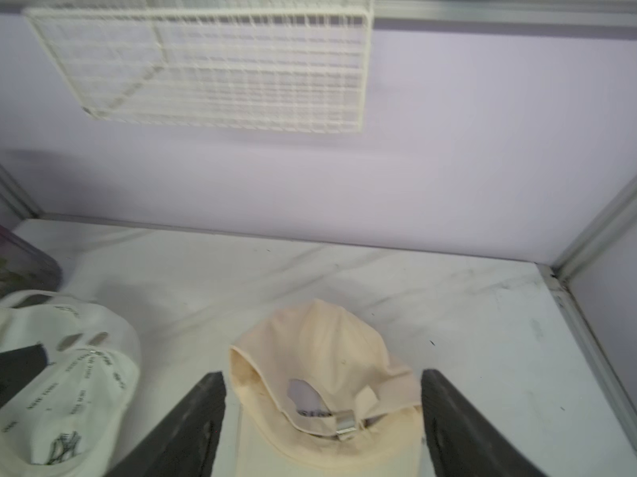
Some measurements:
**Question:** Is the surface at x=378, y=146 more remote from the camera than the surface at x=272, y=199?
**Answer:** no

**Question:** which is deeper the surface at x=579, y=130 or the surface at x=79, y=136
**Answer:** surface at x=79, y=136

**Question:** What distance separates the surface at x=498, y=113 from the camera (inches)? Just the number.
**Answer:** 14.4

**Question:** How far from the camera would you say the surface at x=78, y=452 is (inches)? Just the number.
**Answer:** 13.4

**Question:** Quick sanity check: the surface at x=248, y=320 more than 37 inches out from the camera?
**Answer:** no

